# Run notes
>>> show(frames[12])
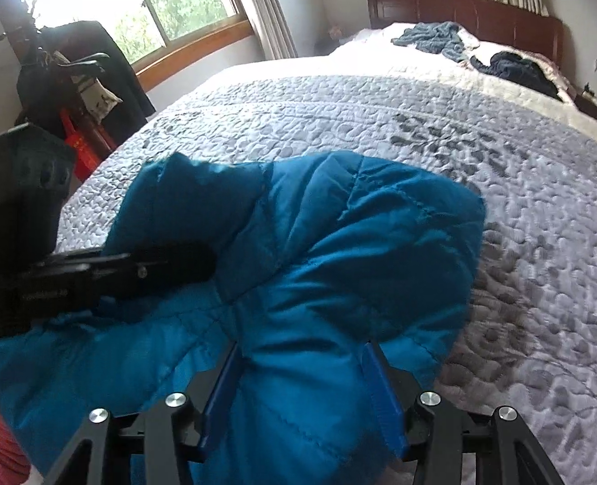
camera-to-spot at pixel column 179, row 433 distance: 57mm
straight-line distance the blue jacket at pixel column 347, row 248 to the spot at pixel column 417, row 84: 439mm
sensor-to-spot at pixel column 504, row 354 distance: 142mm
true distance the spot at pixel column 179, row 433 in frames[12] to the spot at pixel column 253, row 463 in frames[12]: 47mm
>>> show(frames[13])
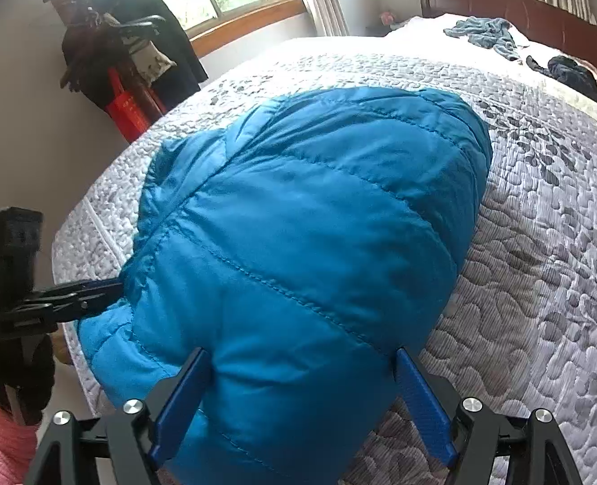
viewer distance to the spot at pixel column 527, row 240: 179mm
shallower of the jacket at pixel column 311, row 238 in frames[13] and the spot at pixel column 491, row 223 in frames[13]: The jacket at pixel column 311, row 238 in frames[13]
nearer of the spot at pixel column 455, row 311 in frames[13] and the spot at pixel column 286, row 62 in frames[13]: The spot at pixel column 455, row 311 in frames[13]
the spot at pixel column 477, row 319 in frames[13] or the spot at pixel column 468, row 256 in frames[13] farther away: The spot at pixel column 468, row 256 in frames[13]
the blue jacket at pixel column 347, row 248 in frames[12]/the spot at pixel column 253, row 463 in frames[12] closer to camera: The spot at pixel column 253, row 463 in frames[12]
